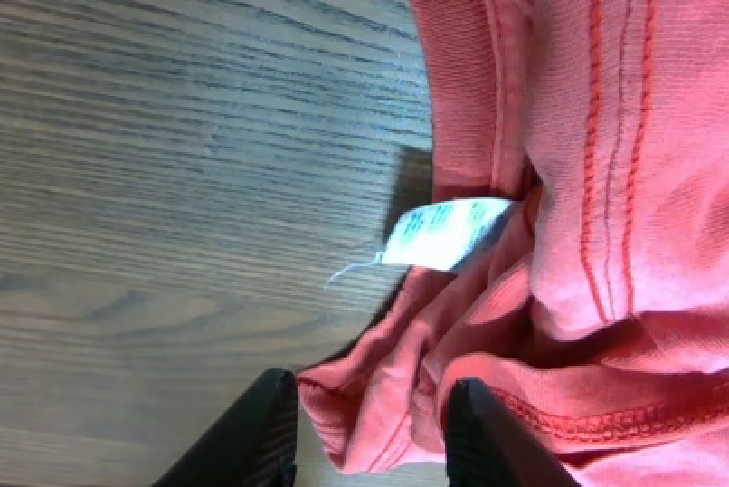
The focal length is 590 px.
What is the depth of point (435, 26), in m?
0.119
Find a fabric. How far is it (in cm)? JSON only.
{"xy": [686, 15], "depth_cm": 9.0}
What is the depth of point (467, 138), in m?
0.137
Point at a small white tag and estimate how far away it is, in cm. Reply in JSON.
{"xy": [444, 229], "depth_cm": 15.4}
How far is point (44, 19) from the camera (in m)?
0.121
